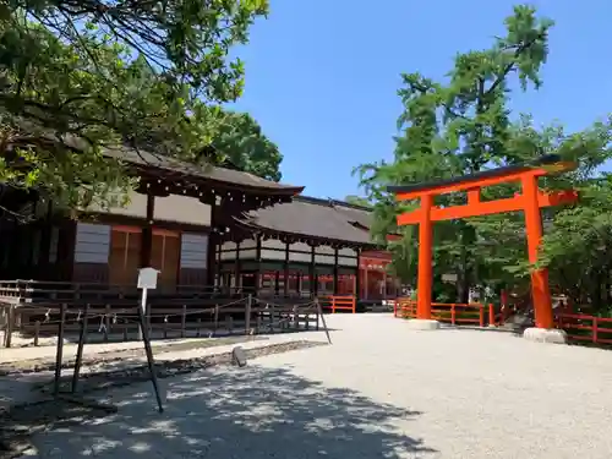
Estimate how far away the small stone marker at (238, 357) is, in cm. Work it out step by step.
Edge pixels: (236, 346), (241, 367)
True size across the view ≈ 37.1 cm
Size in the image = √((241 − 236)² + (367 − 346)²) = 22 px
Focal length ≈ 520 px
Distance from the camera = focal length × true size / size in the image = 520 × 37.1 / 22 = 876.9 cm
